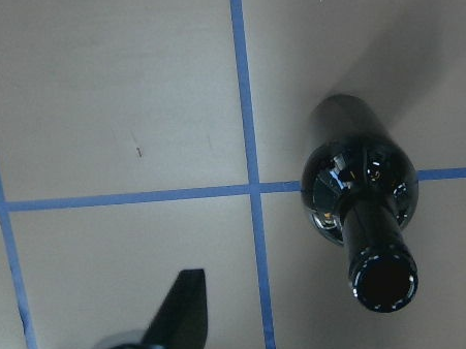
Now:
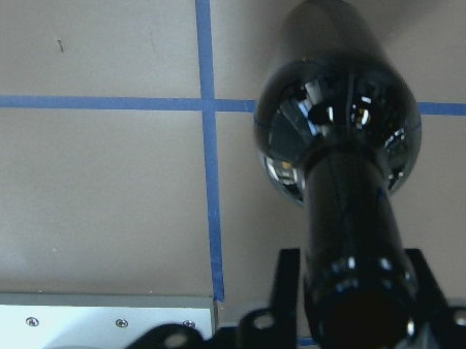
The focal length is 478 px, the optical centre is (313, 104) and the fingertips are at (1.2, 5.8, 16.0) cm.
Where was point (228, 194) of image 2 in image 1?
[275, 266]
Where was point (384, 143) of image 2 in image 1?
[392, 192]
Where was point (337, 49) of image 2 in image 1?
[352, 132]
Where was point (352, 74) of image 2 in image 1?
[365, 148]
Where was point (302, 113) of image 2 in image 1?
[333, 177]
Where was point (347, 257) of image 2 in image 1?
[369, 247]
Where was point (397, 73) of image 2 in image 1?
[397, 145]
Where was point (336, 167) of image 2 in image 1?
[358, 204]
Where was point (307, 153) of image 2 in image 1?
[339, 202]
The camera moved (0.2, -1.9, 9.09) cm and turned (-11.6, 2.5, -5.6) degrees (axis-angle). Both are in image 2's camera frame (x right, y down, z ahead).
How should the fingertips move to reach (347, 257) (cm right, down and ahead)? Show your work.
Same point in image 1: (369, 247)
Lens distortion: small
With the camera's turn undone = (369, 247) rotated by (11.6, -2.5, 5.6) degrees = (337, 150)
Disparity in y = 150 - 257 = -107 px
Pixels from centre = 150 - 104 = 46 px
Depth = (focal length * move down - pixels from centre * move ahead) / disparity = (478 * (-1.9) - 46 * 9.09) / (-107) = (-908.2 - 418.14) / (-107) = -1326.34 / (-107) = 12.4 cm
Right of the camera = (x - centre x) * depth / focal length = (347 - 313) * 12.4 / 478 = 0.9 cm
Down from the camera = (y - centre y) * depth / focal length = (257 - 104) * 12.4 / 478 = 4.0 cm
Offset = (right, down, depth) - fingertips = (0.9, 4.0, 12.4) - (1.2, 5.8, 16.0) = (-0.3, -1.8, -3.6) cm
Between the fingers? no
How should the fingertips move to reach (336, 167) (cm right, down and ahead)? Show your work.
Same point in image 1: (358, 204)
Lens distortion: small
With the camera's turn undone = (358, 204) rotated by (11.6, -2.5, 5.6) degrees = (331, 109)
Disparity in y = 109 - 167 = -58 px
Pixels from centre = 109 - 104 = 5 px
Depth = (focal length * move down - pixels from centre * move ahead) / disparity = (478 * (-1.9) - 5 * 9.09) / (-58) = (-908.2 - 45.45) / (-58) = -953.65 / (-58) = 16.4 cm
Right of the camera = (x - centre x) * depth / focal length = (336 - 313) * 16.4 / 478 = 0.8 cm
Down from the camera = (y - centre y) * depth / focal length = (167 - 104) * 16.4 / 478 = 2.2 cm
Offset = (right, down, depth) - fingertips = (0.8, 2.2, 16.4) - (1.2, 5.8, 16.0) = (-0.4, -3.6, 0.4) cm
Between the fingers? no
